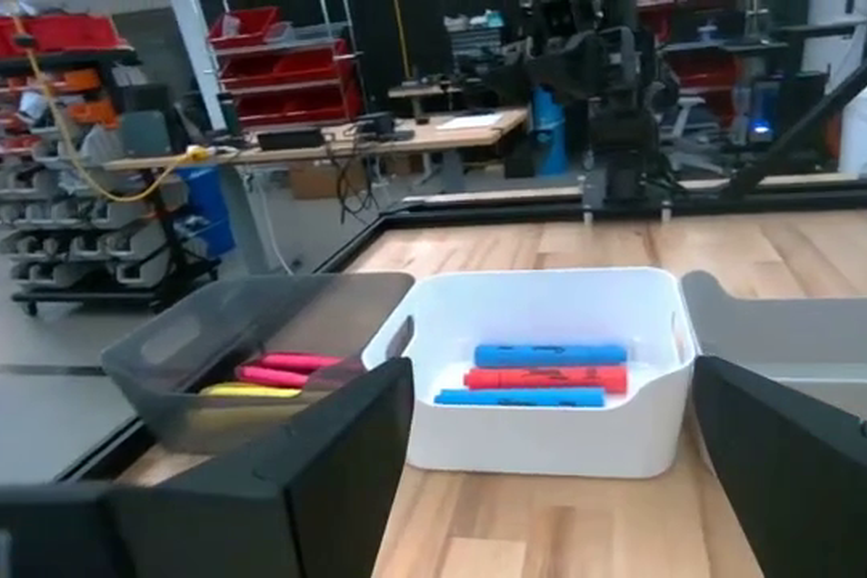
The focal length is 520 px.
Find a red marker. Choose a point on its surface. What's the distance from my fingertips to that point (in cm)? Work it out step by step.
Where the fingertips would meet: at (560, 384), depth: about 11.0 cm
Red marker: at (609, 376), depth: about 37.1 cm
Forward = object depth - fingertip depth = 37.1 - 11.0 = 26.1 cm
Right of the fingertips: about 5.9 cm
Down from the fingertips: about 4.0 cm
Straight-line distance = sqrt(forward^2 + right^2 + down^2) = sqrt(26.1^2 + 5.9^2 + 4.0^2) = 27.1 cm
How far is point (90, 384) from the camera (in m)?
1.888
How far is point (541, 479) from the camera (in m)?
0.315
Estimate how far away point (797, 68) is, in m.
3.457
